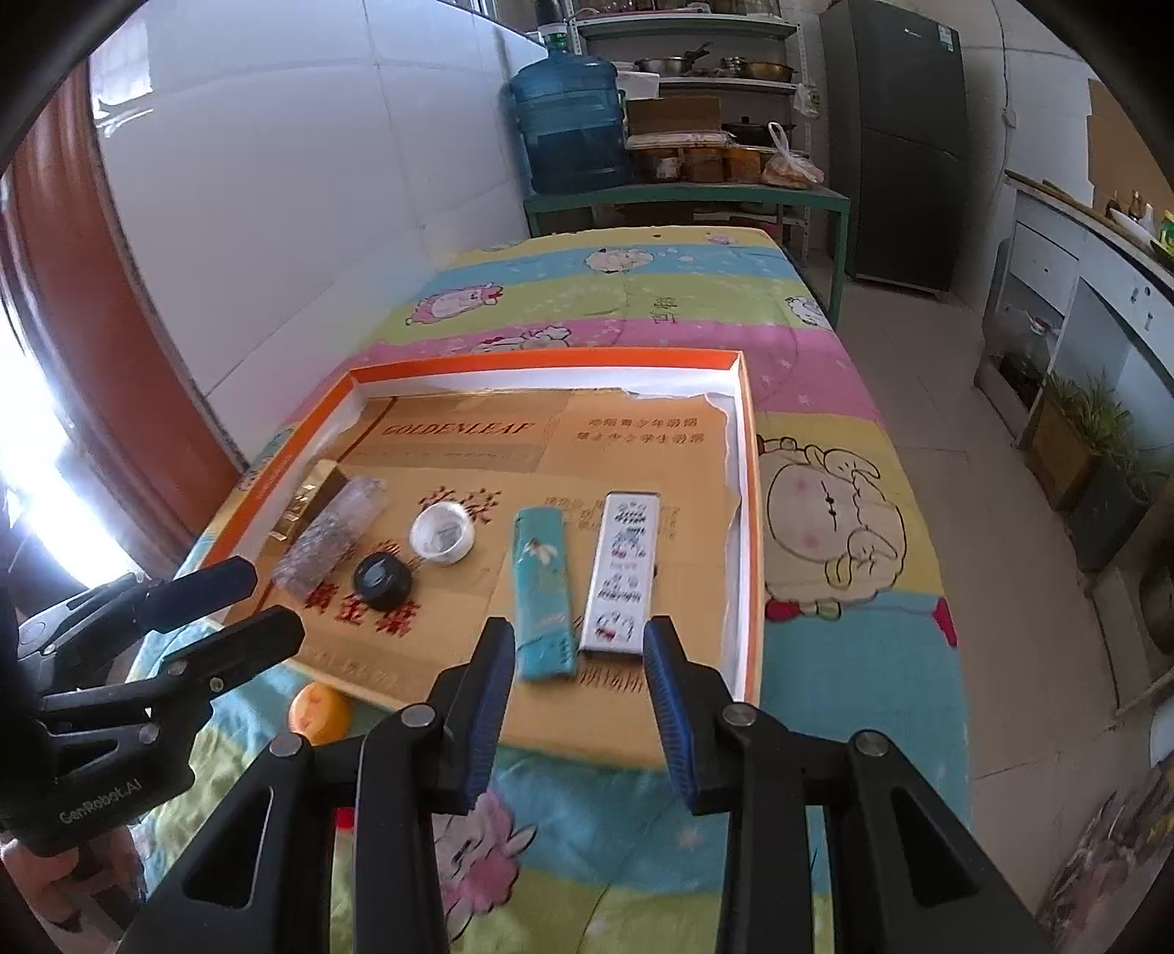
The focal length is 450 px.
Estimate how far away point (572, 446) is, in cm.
25.2
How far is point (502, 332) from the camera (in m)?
0.382
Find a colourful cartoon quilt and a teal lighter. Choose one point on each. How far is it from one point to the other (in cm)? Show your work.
Colourful cartoon quilt: at (572, 856), depth: about 12.2 cm
Teal lighter: at (544, 634), depth: about 16.8 cm
Gap in the image plane: about 7.2 cm
Depth gap = 16.8 - 12.2 = 4.6 cm
Total distance = sqrt(gap in the image plane^2 + depth gap^2) = sqrt(7.2^2 + 4.6^2) = 8.5 cm
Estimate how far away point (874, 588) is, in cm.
17.0
